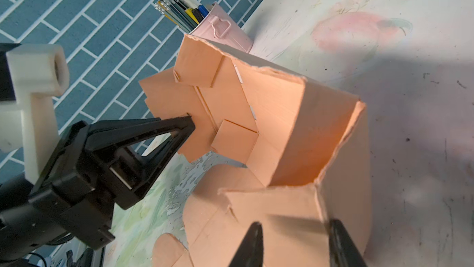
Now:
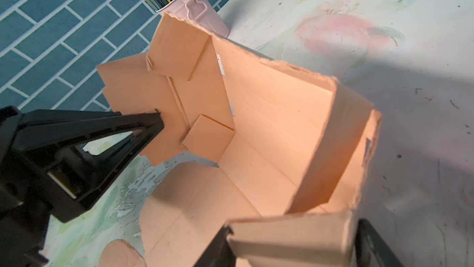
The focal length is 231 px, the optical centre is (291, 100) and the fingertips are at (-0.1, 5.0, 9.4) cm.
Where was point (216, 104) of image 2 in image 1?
[238, 109]
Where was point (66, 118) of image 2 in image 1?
[120, 125]
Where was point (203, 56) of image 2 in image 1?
[222, 67]
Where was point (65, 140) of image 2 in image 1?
[120, 141]
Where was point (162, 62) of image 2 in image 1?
[186, 74]
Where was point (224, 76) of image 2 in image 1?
[242, 83]
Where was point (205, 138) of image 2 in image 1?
[230, 139]
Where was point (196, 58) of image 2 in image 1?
[215, 69]
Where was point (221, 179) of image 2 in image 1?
[249, 178]
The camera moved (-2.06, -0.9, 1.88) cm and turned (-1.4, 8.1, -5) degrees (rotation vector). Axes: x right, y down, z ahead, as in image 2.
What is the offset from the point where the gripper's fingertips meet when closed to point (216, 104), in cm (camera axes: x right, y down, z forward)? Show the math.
In image 1: (238, 109)
Lens distortion: small
With the camera's turn undone = (238, 109) rotated by (1.4, -8.1, 5) degrees = (202, 97)
Disparity in x = 202 − 216 = -14 px
Pixels from centre = 202 − 291 = -89 px
Depth = (focal length × move right − pixels from centre × move ahead) ÷ disparity = (231 × (-2.06) − (-89) × 1.88) ÷ (-14) = (-475.86 − (-167.32)) ÷ (-14) = -308.54 ÷ (-14) = 22.0 cm
Right of the camera = (x − centre x) × depth ÷ focal length = (216 − 291) × 22.0 ÷ 231 = -7.1 cm
Down from the camera = (y − centre y) × depth ÷ focal length = (104 − 100) × 22.0 ÷ 231 = 0.4 cm
From the fingertips = (right, down, depth) − fingertips = (-7.1, 0.4, 22.0) − (-0.1, 5.0, 9.4) = (-7.0, -4.6, 12.6) cm
Would the fingertips close on that exact spot? no
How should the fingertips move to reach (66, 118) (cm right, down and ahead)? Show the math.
In image 1: (120, 125)
Lens distortion: small
With the camera's turn undone = (120, 125) rotated by (1.4, -8.1, 5) degrees = (62, 104)
Disparity in y = 104 − 118 = -14 px
Pixels from centre = 104 − 100 = 4 px
Depth = (focal length × move down − pixels from centre × move ahead) ÷ disparity = (231 × (-0.9) − 4 × 1.88) ÷ (-14) = (-207.9 − 7.52) ÷ (-14) = -215.42 ÷ (-14) = 15.4 cm
Right of the camera = (x − centre x) × depth ÷ focal length = (66 − 291) × 15.4 ÷ 231 = -15.0 cm
Down from the camera = (y − centre y) × depth ÷ focal length = (118 − 100) × 15.4 ÷ 231 = 1.2 cm
From the fingertips = (right, down, depth) − fingertips = (-15.0, 1.2, 15.4) − (-0.1, 5.0, 9.4) = (-14.9, -3.8, 6.0) cm
Would the fingertips close on that exact spot? no
